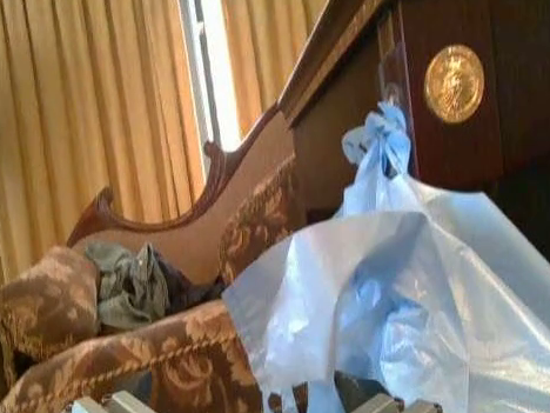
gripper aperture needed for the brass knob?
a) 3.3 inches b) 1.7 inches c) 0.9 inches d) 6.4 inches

b

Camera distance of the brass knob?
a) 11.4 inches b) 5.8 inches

a

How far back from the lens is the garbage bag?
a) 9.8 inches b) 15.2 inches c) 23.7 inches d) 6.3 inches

a

